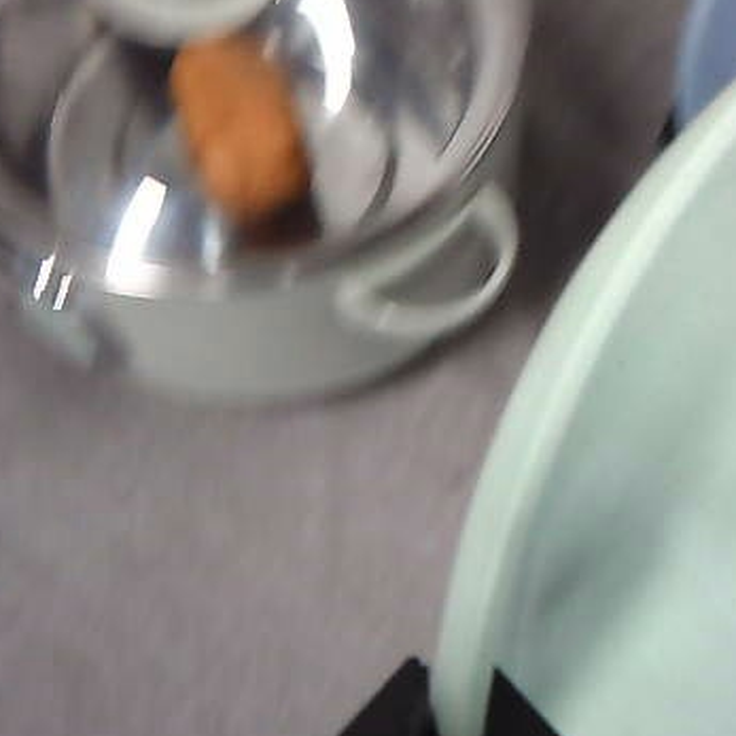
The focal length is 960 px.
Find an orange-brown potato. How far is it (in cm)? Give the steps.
Pixel: (236, 100)
Endpoints: (187, 144), (295, 112)
Apparent size = √((295 − 187)² + (144 − 112)²) = 113 px
True size ≈ 4.8 cm
Depth = focal length × true size ÷ apparent size = 960 × 4.8 ÷ 113 = 40.8 cm
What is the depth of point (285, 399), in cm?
42.9
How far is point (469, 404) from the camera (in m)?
0.47
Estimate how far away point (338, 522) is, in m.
0.45
